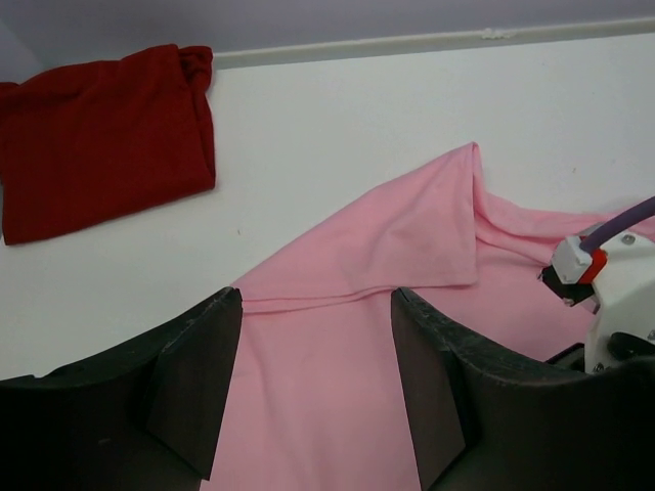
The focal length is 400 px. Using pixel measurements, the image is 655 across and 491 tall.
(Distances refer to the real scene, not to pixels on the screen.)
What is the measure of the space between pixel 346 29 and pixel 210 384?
52.5cm

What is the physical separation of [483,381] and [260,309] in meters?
0.339

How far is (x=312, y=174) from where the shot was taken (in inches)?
17.67

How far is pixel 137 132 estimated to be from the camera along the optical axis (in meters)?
0.456

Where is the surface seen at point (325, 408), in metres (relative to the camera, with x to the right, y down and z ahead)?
(-0.004, 0.137, 0.349)

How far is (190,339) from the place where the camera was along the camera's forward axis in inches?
3.97

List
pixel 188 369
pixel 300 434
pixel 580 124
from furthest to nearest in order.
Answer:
1. pixel 580 124
2. pixel 300 434
3. pixel 188 369

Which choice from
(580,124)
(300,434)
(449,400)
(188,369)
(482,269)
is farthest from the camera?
(580,124)

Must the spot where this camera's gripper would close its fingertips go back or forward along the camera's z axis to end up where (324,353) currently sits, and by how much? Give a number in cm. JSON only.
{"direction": "forward", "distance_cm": 21.9}

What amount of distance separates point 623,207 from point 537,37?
25.7 cm

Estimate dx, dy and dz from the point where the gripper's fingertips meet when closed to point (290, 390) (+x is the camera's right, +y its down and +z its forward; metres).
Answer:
(-0.030, 0.108, 0.208)

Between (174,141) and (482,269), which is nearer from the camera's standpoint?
(482,269)

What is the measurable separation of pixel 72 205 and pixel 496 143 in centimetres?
47.7

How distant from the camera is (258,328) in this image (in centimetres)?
38.2

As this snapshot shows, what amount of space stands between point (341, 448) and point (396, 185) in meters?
0.262

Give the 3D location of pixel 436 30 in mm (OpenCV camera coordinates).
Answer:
(140, -291, 522)

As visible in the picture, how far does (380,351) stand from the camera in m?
0.364

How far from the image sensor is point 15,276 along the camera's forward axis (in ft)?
1.401

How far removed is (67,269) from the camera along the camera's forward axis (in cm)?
42.6

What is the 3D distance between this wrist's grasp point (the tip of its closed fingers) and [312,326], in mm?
236

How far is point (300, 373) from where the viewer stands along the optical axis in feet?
1.191

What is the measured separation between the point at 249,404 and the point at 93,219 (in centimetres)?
26.8

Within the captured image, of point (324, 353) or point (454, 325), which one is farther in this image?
point (324, 353)

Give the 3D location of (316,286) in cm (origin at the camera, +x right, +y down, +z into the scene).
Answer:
(-1.3, 3.5, 39.3)

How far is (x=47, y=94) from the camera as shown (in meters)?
0.470

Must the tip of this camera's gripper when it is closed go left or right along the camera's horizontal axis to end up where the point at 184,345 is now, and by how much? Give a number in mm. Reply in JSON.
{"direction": "left", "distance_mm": 30}

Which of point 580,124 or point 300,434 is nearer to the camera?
point 300,434
